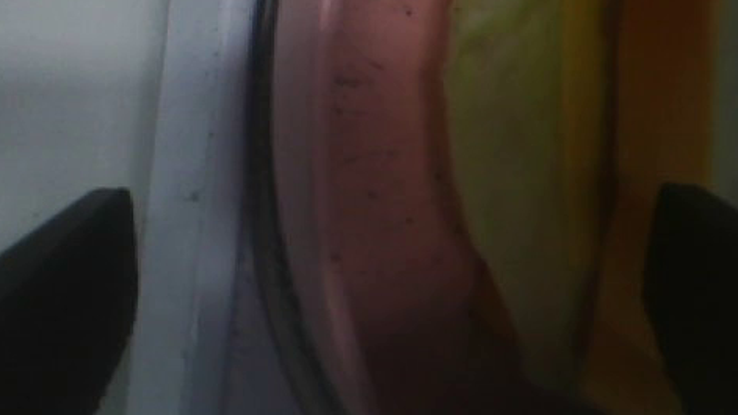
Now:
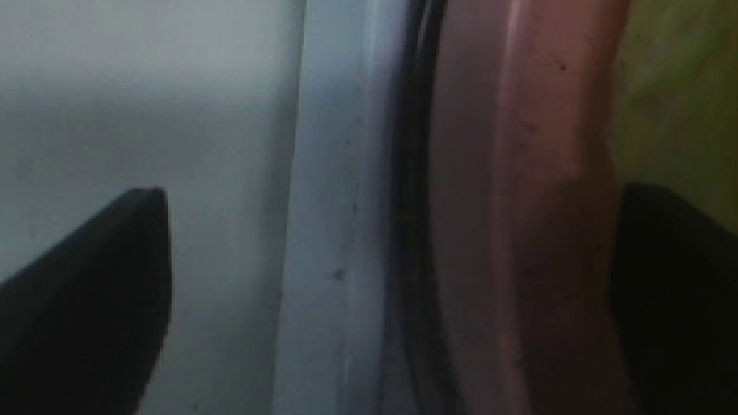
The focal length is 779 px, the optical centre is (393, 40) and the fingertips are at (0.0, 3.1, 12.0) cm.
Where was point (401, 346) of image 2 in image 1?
[251, 260]
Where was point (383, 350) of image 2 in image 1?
[235, 267]
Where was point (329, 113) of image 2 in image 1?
[190, 67]
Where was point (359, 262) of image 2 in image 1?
[214, 184]
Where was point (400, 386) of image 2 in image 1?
[250, 299]
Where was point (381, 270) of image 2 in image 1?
[234, 189]
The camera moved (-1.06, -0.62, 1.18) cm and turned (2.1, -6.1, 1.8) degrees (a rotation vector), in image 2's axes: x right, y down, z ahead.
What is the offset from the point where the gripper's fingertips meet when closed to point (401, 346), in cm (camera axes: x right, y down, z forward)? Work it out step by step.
Same point in image 1: (251, 260)
Lens distortion: small
Without the rotation = (251, 260) rotated by (-2.1, 6.1, -1.8) degrees = (342, 291)
Disparity in x = 342 - 401 = -59 px
Pixels from centre = 342 - 393 = -51 px
Depth = (focal length · move right - pixels from centre · move ahead) / disparity = (779 · (-1.06) - (-51) · 1.18) / (-59) = (-825.74 - (-60.18)) / (-59) = -765.56 / (-59) = 13.0 cm
Right of the camera = (x - centre x) · depth / focal length = (401 - 393) · 13.0 / 779 = 0.1 cm
Down from the camera = (y - centre y) · depth / focal length = (346 - 40) · 13.0 / 779 = 5.1 cm
Offset = (right, down, depth) - fingertips = (0.1, 5.1, 13.0) - (0.0, 3.1, 12.0) = (0.1, 2.0, 1.0) cm
If I closed now, would that point be between the fingertips? no
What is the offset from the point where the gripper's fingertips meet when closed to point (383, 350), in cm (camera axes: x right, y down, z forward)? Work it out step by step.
Same point in image 1: (235, 267)
Lens distortion: small
Without the rotation = (235, 267) rotated by (-2.1, 6.1, -1.8) degrees = (326, 298)
Disparity in x = 326 - 383 = -57 px
Pixels from centre = 326 - 393 = -67 px
Depth = (focal length · move right - pixels from centre · move ahead) / disparity = (779 · (-1.06) - (-67) · 1.18) / (-57) = (-825.74 - (-79.06)) / (-57) = -746.68 / (-57) = 13.1 cm
Right of the camera = (x - centre x) · depth / focal length = (383 - 393) · 13.1 / 779 = -0.2 cm
Down from the camera = (y - centre y) · depth / focal length = (350 - 40) · 13.1 / 779 = 5.2 cm
Offset = (right, down, depth) - fingertips = (-0.2, 5.2, 13.1) - (0.0, 3.1, 12.0) = (-0.2, 2.1, 1.1) cm
If I closed now, would that point be between the fingertips? no
